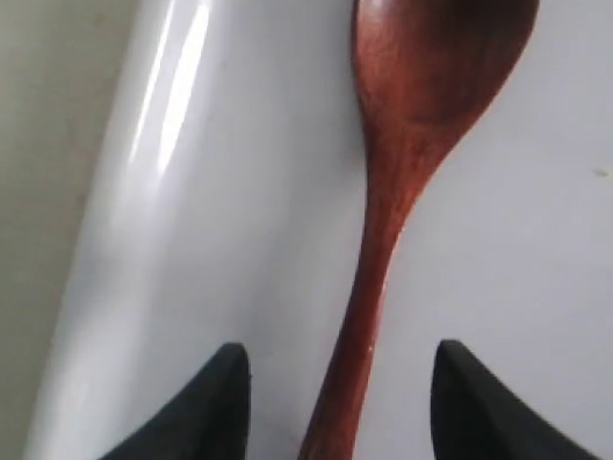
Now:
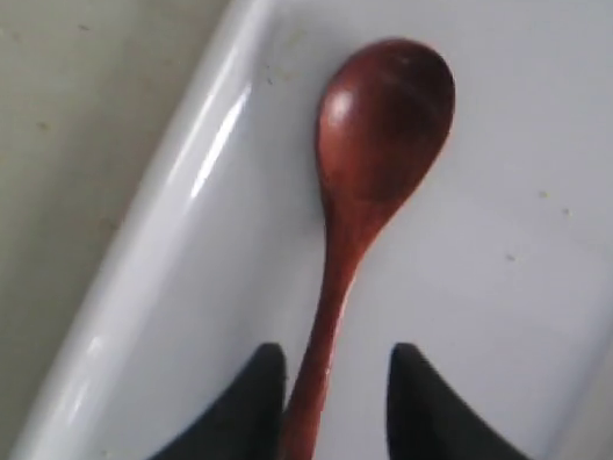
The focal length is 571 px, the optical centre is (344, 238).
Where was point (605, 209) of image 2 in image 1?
out of view
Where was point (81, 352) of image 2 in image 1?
[77, 345]
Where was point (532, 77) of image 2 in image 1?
out of view
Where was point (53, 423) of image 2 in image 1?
[59, 431]
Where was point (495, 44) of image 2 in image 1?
out of view
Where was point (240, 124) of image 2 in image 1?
[229, 44]
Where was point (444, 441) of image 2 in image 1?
on the gripper
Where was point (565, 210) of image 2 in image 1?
out of view
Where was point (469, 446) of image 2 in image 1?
on the gripper
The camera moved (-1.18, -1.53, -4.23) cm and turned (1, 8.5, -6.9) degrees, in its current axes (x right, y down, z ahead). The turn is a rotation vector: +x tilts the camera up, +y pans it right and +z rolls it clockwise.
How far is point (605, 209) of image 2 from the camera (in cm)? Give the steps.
Match in image 1: out of view, so can't triangulate
Estimated depth ≈ 21.7 cm
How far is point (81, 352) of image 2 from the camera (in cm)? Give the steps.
Match in image 1: (77, 345)
Lens distortion: small
Corrected for the turn = (77, 345) rotated by (-1, -8.5, 6.9) degrees = (-49, 324)
Parallax in x = -49 - 81 = -130 px
Pixels from centre = -49 - 344 = -393 px
Depth = (focal length × move right - pixels from centre × move ahead) / parallax = (571 × (-1.18) - (-393) × (-4.23)) / (-130) = (-673.78 - 1662.39) / (-130) = -2336.17 / (-130) = 18.0 cm
